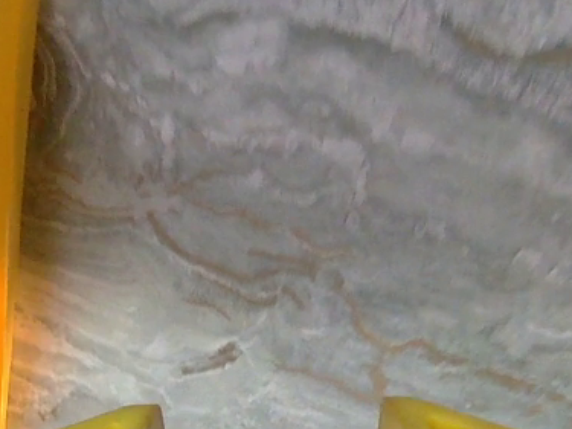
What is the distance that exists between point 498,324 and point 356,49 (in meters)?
0.07

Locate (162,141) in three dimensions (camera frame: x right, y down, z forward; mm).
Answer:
(-39, -23, 185)

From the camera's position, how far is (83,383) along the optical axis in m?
0.21

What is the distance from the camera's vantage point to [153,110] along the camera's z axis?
187mm

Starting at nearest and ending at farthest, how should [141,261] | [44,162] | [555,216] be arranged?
[555,216] < [141,261] < [44,162]

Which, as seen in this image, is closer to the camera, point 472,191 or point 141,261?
point 472,191

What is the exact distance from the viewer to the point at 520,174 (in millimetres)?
134

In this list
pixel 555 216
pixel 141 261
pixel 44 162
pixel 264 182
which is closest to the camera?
pixel 555 216

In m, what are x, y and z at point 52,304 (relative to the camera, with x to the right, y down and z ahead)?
(-0.085, 0.033, 0.214)

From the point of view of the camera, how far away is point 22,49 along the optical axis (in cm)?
21.0

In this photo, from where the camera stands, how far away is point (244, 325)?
6.77 inches

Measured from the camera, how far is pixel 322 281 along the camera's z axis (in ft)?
0.52

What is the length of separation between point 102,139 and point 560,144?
0.14 metres

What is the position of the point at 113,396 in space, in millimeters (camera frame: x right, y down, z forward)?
(-58, 61, 200)

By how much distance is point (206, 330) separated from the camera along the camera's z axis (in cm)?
17.9

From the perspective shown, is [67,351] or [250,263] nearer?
[250,263]

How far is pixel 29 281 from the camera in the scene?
220mm

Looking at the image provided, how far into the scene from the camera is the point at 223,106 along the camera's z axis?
0.17 metres

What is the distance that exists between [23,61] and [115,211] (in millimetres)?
68

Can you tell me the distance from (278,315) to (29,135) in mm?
122

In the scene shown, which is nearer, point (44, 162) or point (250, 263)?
point (250, 263)

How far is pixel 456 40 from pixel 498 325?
67mm

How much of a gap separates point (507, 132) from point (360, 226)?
0.04 metres
